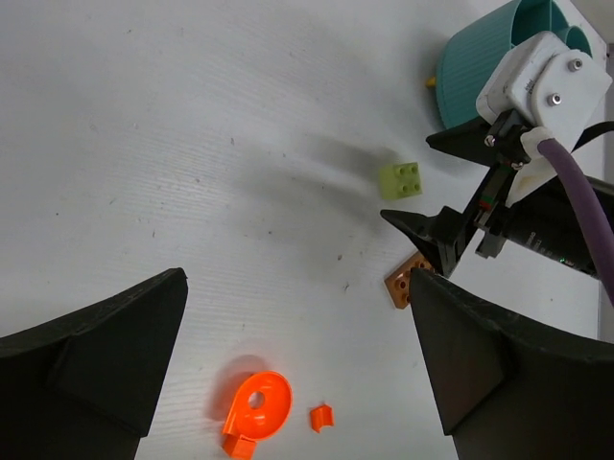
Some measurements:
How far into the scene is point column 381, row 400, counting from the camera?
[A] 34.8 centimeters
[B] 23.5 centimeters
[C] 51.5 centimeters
[A] 34.8 centimeters
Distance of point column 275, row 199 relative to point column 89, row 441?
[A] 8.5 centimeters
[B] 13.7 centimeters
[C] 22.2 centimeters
[C] 22.2 centimeters
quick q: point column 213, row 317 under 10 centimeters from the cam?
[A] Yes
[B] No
[B] No
